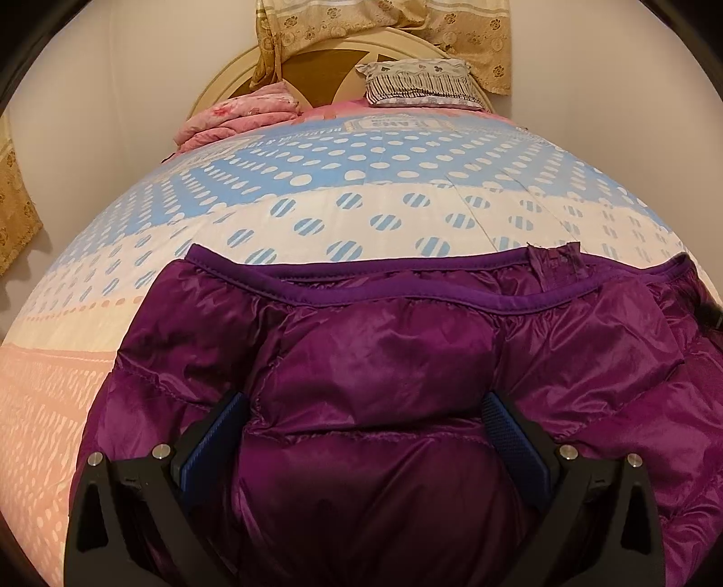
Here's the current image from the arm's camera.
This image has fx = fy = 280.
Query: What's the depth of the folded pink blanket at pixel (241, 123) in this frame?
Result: I'd say 33.8 in.
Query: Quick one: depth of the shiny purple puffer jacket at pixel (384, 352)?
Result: It's 3.7 in away.
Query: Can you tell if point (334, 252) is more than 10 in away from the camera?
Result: Nope.
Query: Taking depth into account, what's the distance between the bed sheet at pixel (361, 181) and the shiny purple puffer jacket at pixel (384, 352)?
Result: 11.5 in or so.
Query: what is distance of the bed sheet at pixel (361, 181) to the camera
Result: Looks like 12.7 in.
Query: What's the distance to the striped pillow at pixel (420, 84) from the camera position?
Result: 37.2 in from the camera.
